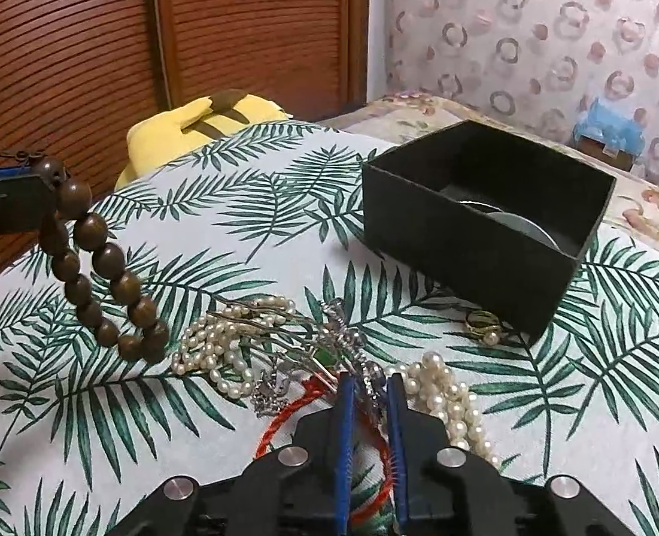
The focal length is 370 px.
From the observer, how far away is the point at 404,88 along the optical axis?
83.40 inches

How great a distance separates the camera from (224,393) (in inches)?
6.43

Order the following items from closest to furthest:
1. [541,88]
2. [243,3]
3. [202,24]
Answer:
1. [202,24]
2. [243,3]
3. [541,88]

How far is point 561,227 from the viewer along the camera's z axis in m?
0.239

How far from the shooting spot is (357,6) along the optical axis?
1.146m

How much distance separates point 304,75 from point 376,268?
44.19 inches

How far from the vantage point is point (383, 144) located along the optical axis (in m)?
0.361

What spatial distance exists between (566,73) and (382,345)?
2.046m

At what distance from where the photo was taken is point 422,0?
5.537 ft

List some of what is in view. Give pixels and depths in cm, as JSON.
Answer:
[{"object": "black box", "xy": [465, 243], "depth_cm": 17.7}]

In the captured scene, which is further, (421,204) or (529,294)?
(421,204)

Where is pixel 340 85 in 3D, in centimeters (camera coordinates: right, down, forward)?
(2.9, -69.8, 129.4)

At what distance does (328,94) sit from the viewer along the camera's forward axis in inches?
49.64

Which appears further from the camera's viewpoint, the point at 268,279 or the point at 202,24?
the point at 202,24

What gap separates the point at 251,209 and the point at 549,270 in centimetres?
21.8

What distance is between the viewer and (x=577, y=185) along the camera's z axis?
217 millimetres

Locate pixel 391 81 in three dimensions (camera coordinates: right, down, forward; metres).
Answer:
(0.373, -1.213, 2.151)

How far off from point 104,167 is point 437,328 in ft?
2.919
